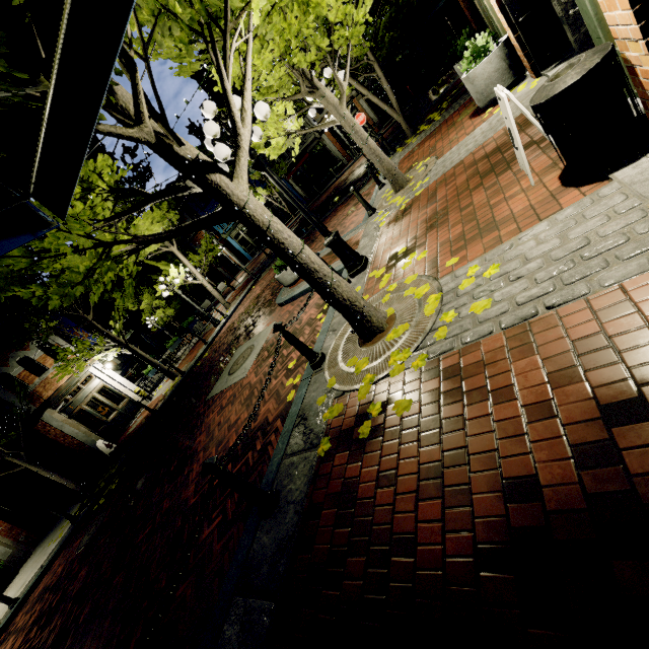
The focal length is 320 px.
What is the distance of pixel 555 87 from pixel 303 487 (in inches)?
164

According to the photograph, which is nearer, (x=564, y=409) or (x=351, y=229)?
(x=564, y=409)

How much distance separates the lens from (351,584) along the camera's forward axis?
213 cm

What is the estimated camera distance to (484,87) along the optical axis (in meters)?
6.92

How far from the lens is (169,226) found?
1636cm

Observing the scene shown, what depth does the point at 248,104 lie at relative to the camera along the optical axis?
3.06 meters

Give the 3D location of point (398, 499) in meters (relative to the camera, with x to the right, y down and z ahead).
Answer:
(0.52, 1.24, 2.30)

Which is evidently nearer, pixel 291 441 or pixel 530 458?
pixel 530 458

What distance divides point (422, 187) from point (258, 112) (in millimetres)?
3739

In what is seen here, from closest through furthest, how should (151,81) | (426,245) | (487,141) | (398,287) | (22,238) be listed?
(22,238), (151,81), (398,287), (426,245), (487,141)

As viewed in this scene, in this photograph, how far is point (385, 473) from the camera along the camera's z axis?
8.34 ft

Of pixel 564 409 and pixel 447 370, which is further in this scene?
pixel 447 370

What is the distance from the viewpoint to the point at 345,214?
1252cm

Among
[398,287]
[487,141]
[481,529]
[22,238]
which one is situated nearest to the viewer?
[481,529]

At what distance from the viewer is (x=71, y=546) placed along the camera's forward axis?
892 cm

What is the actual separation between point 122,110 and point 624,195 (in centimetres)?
432

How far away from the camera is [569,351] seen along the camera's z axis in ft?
6.94

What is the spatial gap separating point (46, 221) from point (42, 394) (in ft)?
52.6

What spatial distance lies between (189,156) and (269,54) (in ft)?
12.4

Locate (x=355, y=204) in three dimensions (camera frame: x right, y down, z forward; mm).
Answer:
(1182, -4591, 12398)

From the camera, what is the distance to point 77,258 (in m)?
3.10

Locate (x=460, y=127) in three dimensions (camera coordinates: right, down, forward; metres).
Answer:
(3.39, -4.90, 8.06)

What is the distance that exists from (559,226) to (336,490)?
3.08 m
